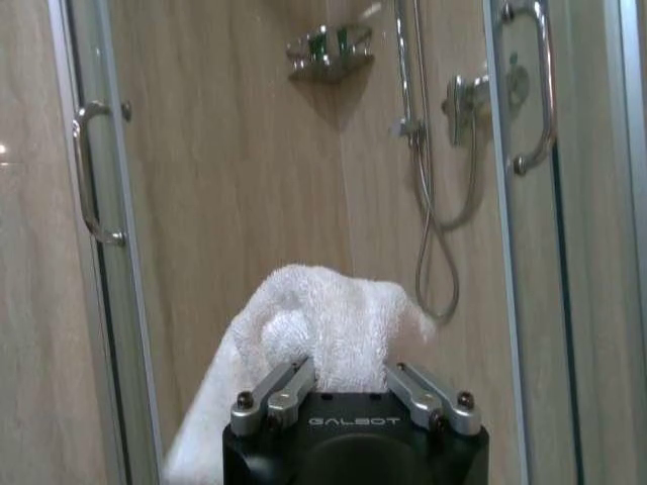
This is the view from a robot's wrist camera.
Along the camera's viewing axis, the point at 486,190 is 86.5 cm out.
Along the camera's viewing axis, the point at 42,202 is 71.1 cm out.
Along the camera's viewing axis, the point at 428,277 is 101.6 cm out.
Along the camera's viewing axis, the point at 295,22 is 105.5 cm out.
